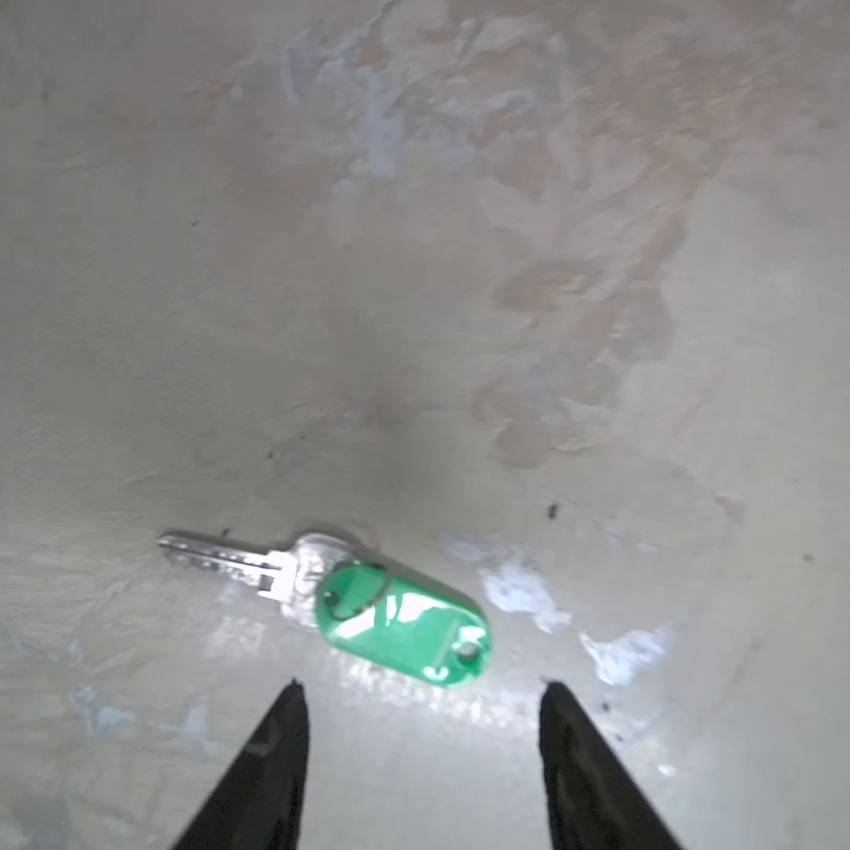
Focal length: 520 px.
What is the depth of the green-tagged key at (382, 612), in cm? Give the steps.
Physical span ≈ 7.7 cm
Opposite edges: (217, 539), (487, 658)
Span in the image = sqrt((487 - 217)^2 + (658 - 539)^2) = 295 px
Depth = focal length * physical span / span in the image = 520 * 7.7 / 295 = 13.6 cm
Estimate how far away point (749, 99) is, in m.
0.133
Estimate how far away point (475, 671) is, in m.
0.137
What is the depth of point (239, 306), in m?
0.130
